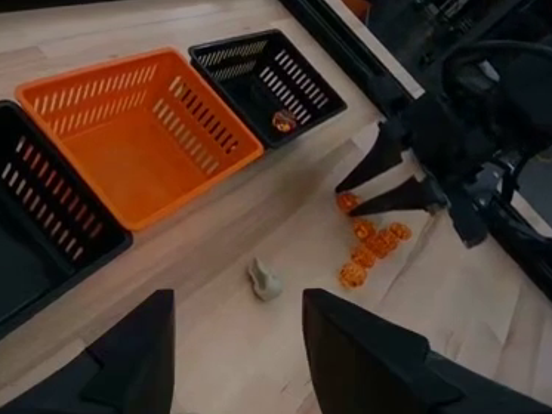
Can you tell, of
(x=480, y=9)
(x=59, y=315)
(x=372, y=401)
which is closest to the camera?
(x=372, y=401)

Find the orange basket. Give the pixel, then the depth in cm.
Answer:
(133, 129), 38.4 cm

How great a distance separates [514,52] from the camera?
388mm

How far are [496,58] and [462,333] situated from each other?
0.269 metres

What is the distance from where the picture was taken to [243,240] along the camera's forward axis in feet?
1.300

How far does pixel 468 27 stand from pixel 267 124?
10.359 ft

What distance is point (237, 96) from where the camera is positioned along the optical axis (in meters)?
0.495

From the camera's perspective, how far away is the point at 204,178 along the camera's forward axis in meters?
0.401

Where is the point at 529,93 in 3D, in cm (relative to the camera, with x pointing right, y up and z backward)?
(18.0, 8.1, -37.9)

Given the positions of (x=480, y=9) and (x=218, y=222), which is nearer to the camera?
(x=218, y=222)

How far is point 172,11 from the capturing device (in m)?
0.522

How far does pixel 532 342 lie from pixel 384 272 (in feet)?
0.755

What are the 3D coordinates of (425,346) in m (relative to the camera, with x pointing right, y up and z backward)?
(0.023, -0.022, -0.080)

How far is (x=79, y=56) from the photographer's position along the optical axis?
1.299 ft

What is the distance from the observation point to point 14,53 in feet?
1.159

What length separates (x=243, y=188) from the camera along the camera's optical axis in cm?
43.2

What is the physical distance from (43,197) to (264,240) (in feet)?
0.629

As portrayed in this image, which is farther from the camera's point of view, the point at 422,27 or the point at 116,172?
the point at 422,27
